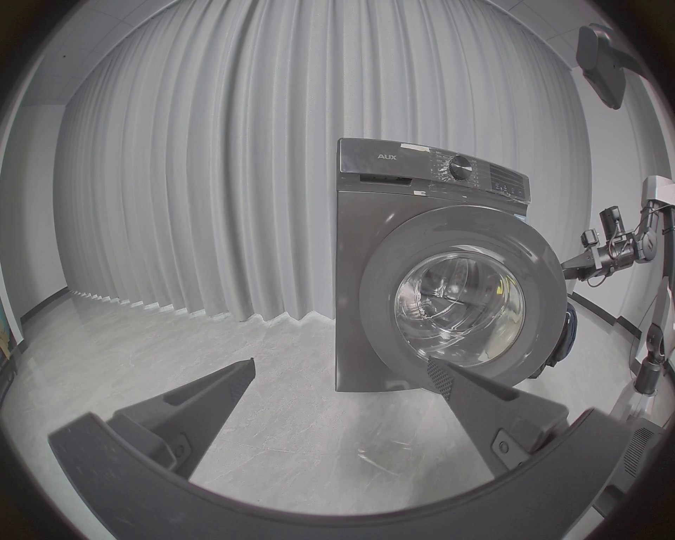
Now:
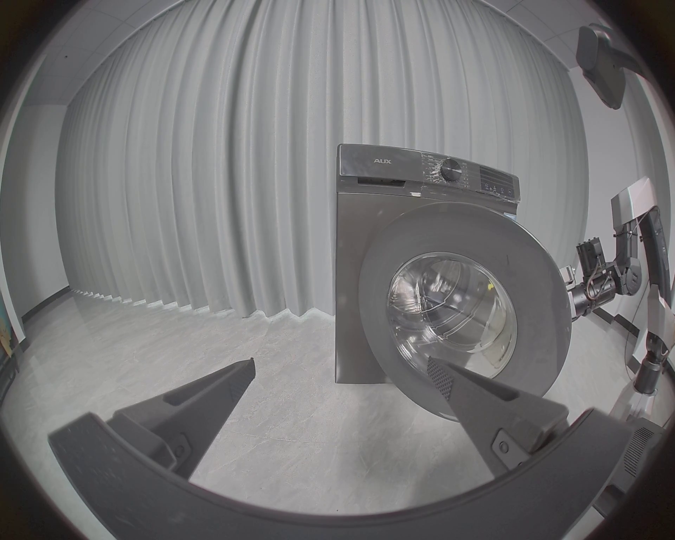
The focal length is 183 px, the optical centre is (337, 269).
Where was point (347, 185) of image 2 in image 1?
[348, 183]
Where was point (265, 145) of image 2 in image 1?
[262, 143]
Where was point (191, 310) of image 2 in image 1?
[186, 313]
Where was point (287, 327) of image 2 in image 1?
[285, 331]
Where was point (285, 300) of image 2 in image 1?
[283, 304]
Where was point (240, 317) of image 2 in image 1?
[237, 320]
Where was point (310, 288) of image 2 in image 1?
[310, 290]
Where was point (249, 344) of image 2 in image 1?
[246, 349]
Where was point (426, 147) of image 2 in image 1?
[431, 144]
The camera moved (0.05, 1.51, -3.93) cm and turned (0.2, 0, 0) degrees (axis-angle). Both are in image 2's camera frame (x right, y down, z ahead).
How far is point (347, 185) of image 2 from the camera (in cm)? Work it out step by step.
In image 1: (348, 183)
Lens distortion: small
With the camera's turn undone = (348, 183) rotated by (-0.2, 0, 0) degrees = (348, 184)
Parallax in x = 348 - 347 = 1 px, too small to triangulate
Depth by eye: about 42.6 cm
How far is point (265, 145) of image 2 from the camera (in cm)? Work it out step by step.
In image 1: (262, 143)
Lens distortion: too large to triangulate
Depth by eye: about 82.7 cm
